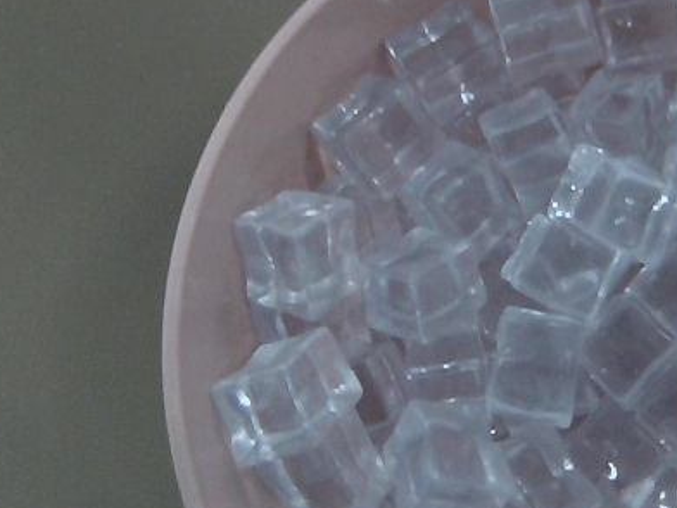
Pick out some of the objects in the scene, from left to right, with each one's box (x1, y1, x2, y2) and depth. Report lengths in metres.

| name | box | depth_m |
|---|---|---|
| clear plastic ice cube | [211, 328, 361, 467] | 0.180 |
| clear plastic ice cube | [235, 190, 364, 320] | 0.188 |
| clear plastic ice cube | [311, 74, 442, 195] | 0.204 |
| clear plastic ice cube | [366, 226, 485, 340] | 0.198 |
| clear plastic ice cube | [385, 0, 513, 145] | 0.206 |
| clear plastic ice cube | [401, 142, 522, 257] | 0.206 |
| clear plastic ice cube | [478, 90, 572, 214] | 0.208 |
| clear plastic ice cube | [487, 308, 584, 429] | 0.199 |
| clear plastic ice cube | [503, 214, 632, 320] | 0.200 |
| clear plastic ice cube | [547, 145, 674, 261] | 0.197 |

